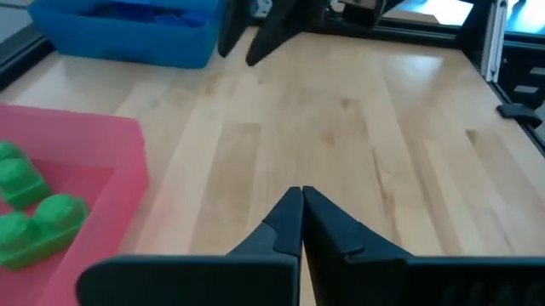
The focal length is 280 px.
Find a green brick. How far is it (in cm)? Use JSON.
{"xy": [37, 236], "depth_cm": 22.2}
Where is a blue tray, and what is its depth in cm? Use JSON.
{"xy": [108, 38], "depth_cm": 40.0}
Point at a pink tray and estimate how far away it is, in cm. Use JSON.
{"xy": [83, 148], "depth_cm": 28.3}
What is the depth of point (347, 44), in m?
0.53
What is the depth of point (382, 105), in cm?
40.7
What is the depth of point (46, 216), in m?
0.22
